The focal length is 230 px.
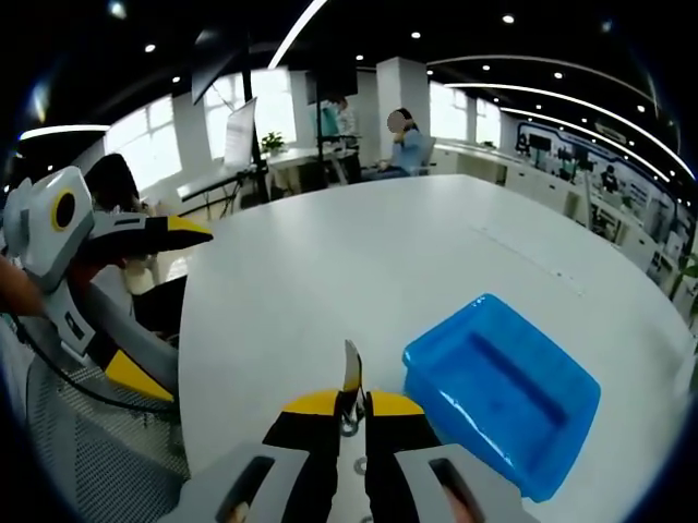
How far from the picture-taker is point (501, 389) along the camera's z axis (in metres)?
0.17

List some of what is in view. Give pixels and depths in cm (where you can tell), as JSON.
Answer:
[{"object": "container", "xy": [502, 393], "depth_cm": 16.3}, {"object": "thin tweezers", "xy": [351, 376]}]

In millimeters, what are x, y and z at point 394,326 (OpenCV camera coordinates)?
(47, 54, 249)

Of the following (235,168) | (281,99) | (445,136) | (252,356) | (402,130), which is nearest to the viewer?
(252,356)

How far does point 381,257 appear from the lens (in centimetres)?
36.2

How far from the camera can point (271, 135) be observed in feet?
8.14

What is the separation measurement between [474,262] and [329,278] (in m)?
0.24

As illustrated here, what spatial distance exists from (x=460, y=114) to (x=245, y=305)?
6170 millimetres

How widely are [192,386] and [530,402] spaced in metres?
0.34

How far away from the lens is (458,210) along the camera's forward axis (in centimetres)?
53.3

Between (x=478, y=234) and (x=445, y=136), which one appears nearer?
(x=478, y=234)

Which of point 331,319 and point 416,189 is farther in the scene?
point 416,189

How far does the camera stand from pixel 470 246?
1.259 feet

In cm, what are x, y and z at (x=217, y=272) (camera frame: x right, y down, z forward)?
(-23.3, -0.9, 35.3)

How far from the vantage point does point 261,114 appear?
124.08 inches

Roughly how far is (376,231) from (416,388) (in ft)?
1.07

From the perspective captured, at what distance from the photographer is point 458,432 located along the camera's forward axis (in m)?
0.13

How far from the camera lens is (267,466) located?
46 millimetres
